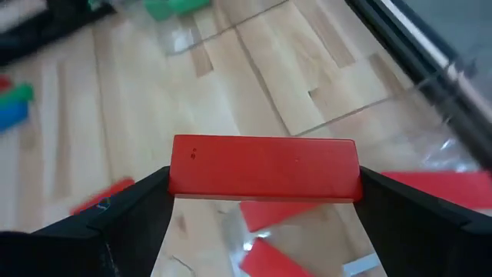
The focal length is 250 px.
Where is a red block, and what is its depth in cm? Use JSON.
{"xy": [226, 168], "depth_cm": 9.6}
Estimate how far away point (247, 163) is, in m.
0.096
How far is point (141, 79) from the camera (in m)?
0.345
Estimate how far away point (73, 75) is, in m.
0.383
